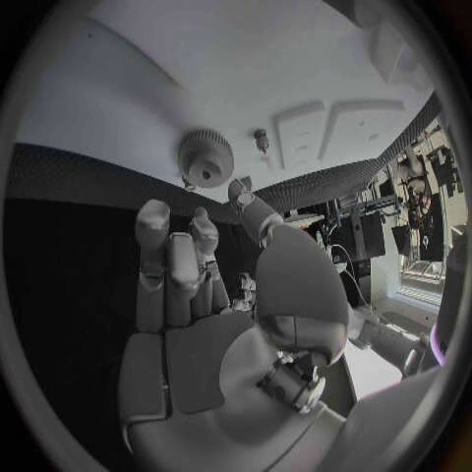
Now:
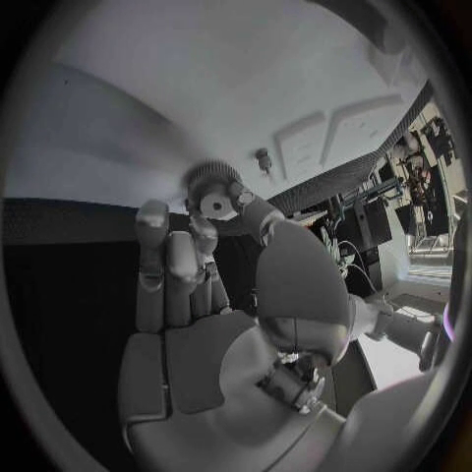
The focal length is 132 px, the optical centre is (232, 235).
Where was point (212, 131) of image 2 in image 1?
[212, 101]
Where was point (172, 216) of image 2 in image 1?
[167, 187]
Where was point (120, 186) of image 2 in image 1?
[119, 144]
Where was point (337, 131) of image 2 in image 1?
[337, 125]
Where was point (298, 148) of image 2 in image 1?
[296, 135]
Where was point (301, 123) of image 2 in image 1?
[300, 109]
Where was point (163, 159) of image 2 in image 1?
[163, 122]
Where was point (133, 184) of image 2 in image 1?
[132, 144]
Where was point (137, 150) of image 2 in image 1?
[139, 109]
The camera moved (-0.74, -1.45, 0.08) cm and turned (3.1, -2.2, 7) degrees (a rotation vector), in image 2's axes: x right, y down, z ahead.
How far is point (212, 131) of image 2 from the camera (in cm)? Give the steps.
In image 1: (212, 101)
Lens distortion: too large to triangulate
Depth ≈ 8.5 cm
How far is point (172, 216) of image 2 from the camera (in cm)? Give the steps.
In image 1: (167, 187)
Lens distortion: too large to triangulate
Depth ≈ 20.5 cm
